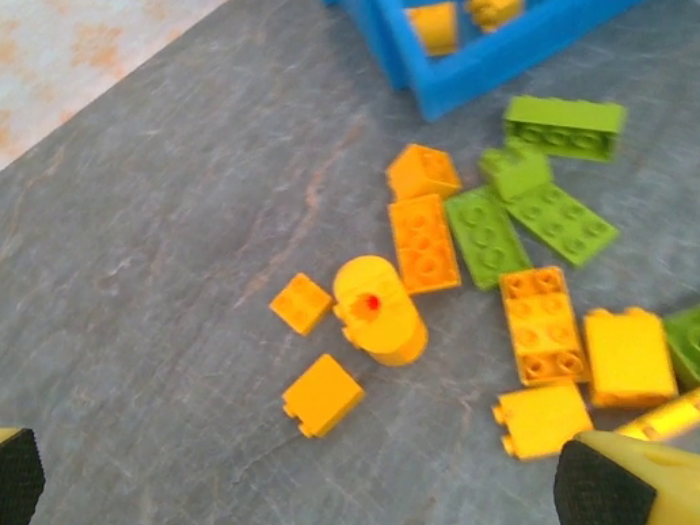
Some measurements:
Quick check: fingertips to the small orange lego located at <303, 303>, along the approach axis, how far in meters? Format: JSON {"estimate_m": 0.236}
Is the small orange lego located at <303, 303> left or right of the gripper, and by how much in meters? Format: JSON Use signs: + is right. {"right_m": 0.003}
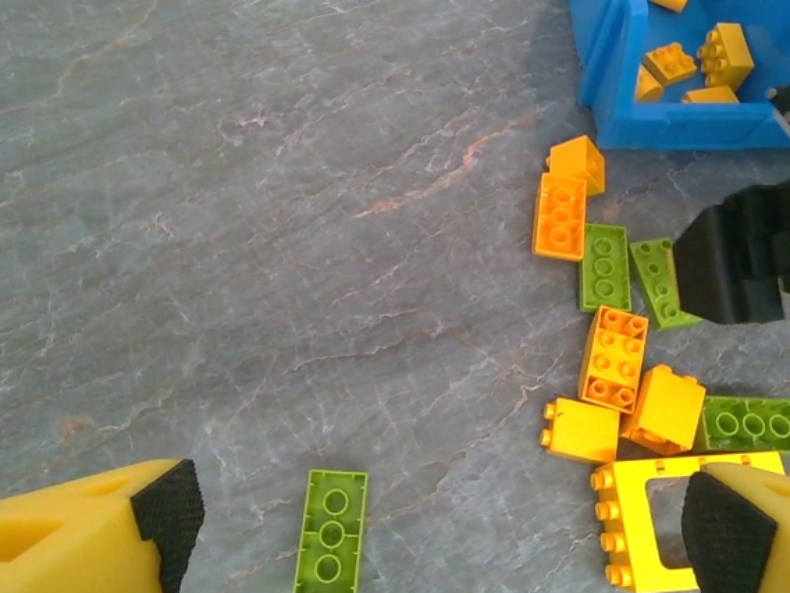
Quick check: fingertips to the lime green brick located at <604, 274>, along the approach axis, how far in meters? Format: JSON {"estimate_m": 0.266}
Is the lime green brick located at <604, 274> left or right of the gripper, and by how much in meters? Format: JSON Positive means right. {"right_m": 0.108}
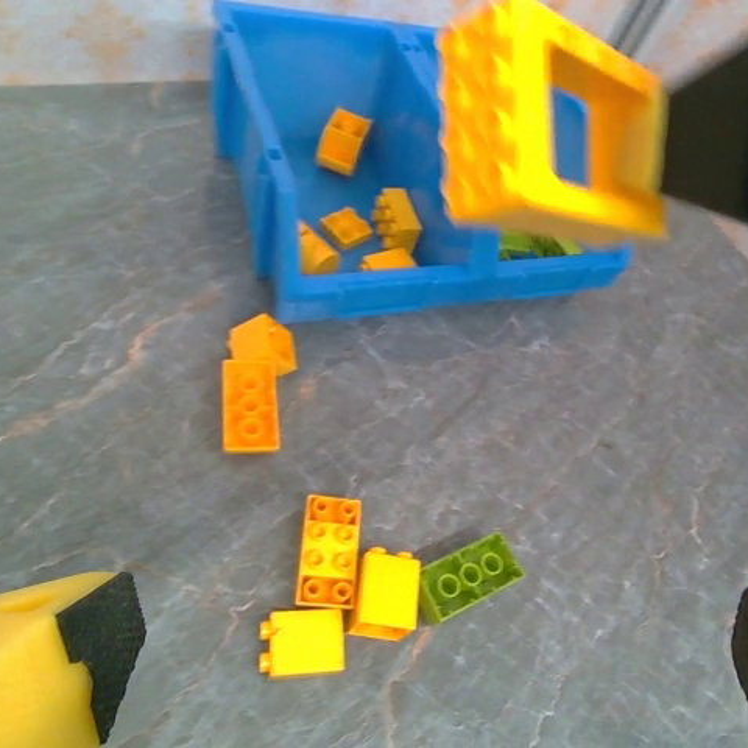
Quick check: fingertips to the orange lego brick located at <248, 398>, along the approach axis, how far in meters? Format: JSON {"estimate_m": 0.269}
Is the orange lego brick located at <248, 398> left or right of the gripper, and by how much in meters? Format: JSON Use signs: + is right. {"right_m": -0.119}
